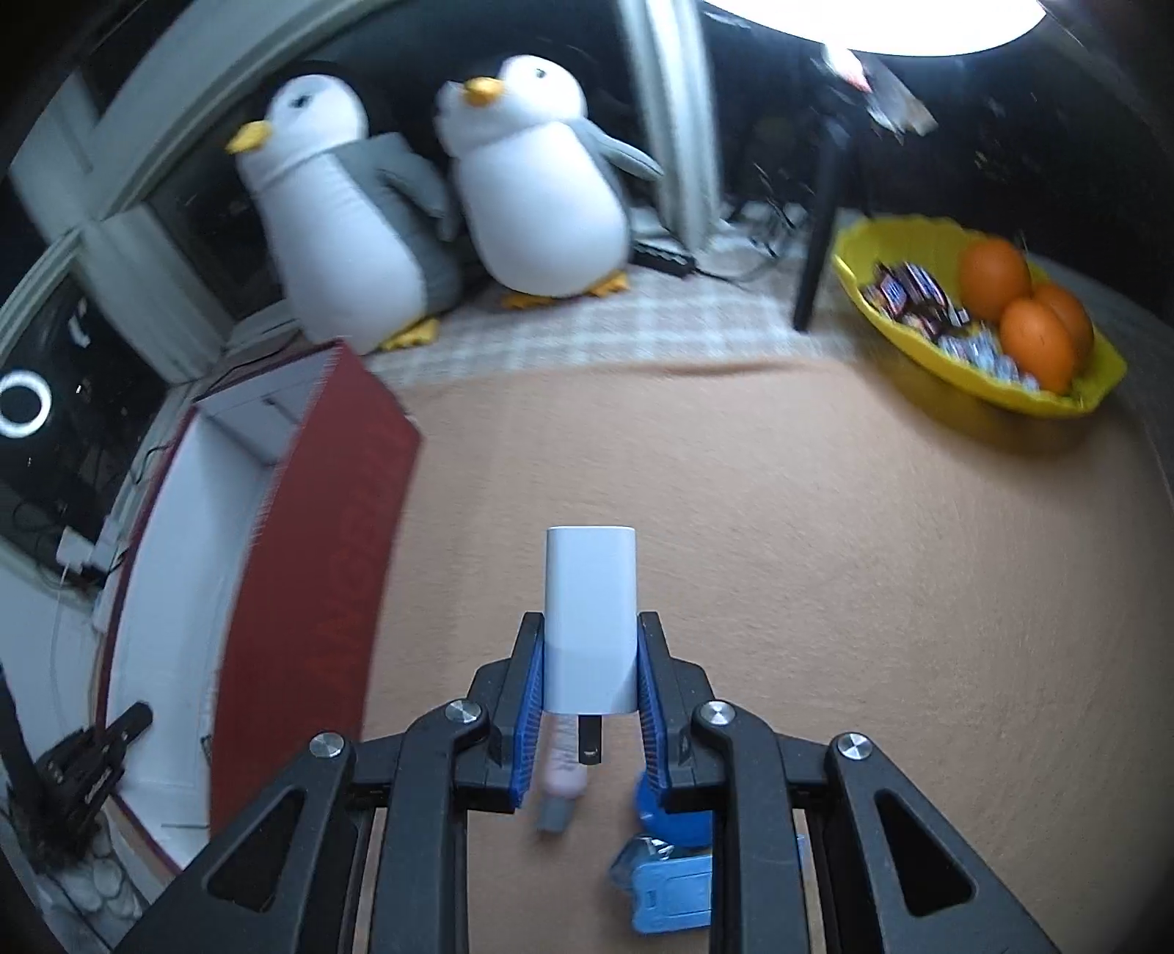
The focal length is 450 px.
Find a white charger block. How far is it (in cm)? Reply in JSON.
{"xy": [588, 674], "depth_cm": 10.6}
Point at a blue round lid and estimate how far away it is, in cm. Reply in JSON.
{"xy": [690, 829], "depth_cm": 15.6}
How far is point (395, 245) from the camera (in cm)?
30.0
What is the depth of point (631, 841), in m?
0.16
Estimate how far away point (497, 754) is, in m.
0.07
